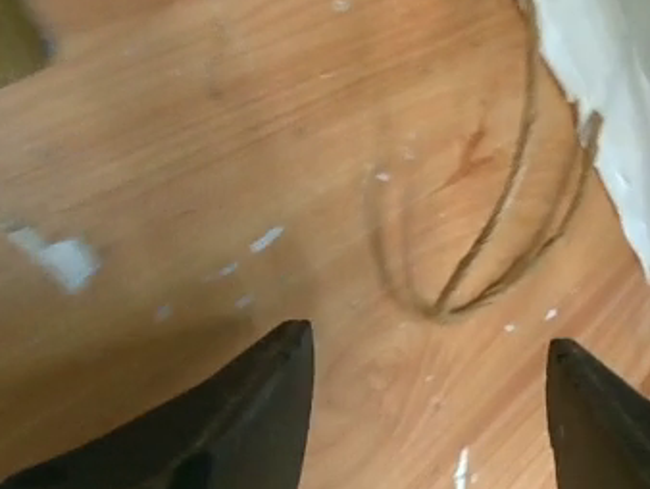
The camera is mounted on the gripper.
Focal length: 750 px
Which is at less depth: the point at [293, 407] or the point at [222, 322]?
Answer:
point at [293, 407]
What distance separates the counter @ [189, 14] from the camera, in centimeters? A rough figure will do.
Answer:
14
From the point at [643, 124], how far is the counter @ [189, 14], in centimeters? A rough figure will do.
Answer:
20
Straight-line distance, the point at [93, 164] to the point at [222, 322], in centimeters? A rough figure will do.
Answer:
4
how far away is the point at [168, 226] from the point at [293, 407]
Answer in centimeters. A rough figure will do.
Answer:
4
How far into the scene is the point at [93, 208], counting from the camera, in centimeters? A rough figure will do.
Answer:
13
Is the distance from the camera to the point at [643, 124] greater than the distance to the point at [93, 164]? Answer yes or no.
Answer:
Yes
